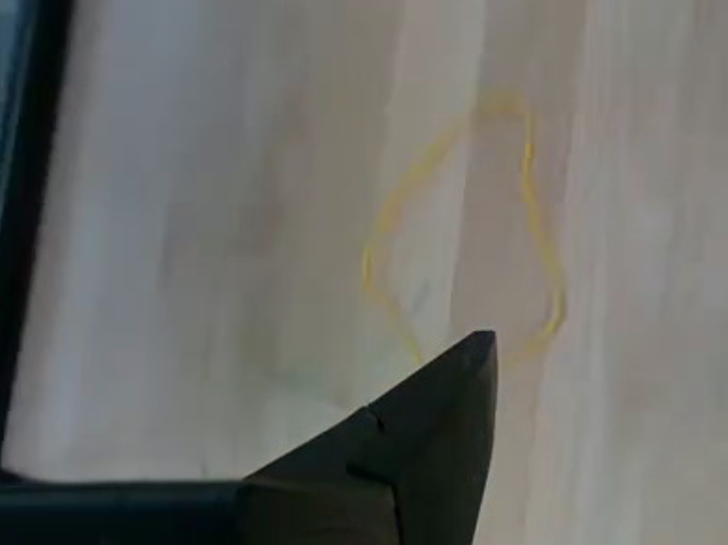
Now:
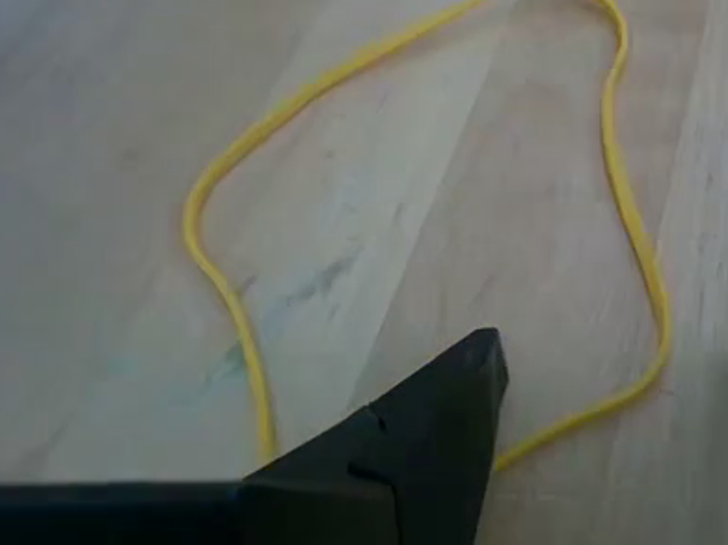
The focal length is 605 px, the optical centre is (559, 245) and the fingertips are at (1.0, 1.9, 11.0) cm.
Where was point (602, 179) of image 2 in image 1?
[528, 225]
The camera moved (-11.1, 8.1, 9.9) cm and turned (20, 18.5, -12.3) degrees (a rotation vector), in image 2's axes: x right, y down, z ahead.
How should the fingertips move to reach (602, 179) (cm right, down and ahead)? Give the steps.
Same point in image 1: (528, 225)
Lens distortion: small
Without the rotation = (528, 225) rotated by (-20, -18.5, 12.3) degrees = (295, 419)
Shift in x = 295 - 602 = -307 px
Pixels from centre = 295 - 559 = -264 px
Depth = (focal length · move right - pixels from centre · move ahead) / shift = (605 · (-11.1) - (-264) · 9.9) / (-307) = (-6715.5 - (-2613.6)) / (-307) = -4101.9 / (-307) = 13.4 cm
Right of the camera = (x - centre x) · depth / focal length = (602 - 559) · 13.4 / 605 = 1.0 cm
Down from the camera = (y - centre y) · depth / focal length = (179 - 245) · 13.4 / 605 = -1.5 cm
From the fingertips = (right, down, depth) - fingertips = (1.0, -1.5, 13.4) - (1.0, 1.9, 11.0) = (0.0, -3.4, 2.4) cm
Between the fingers? no
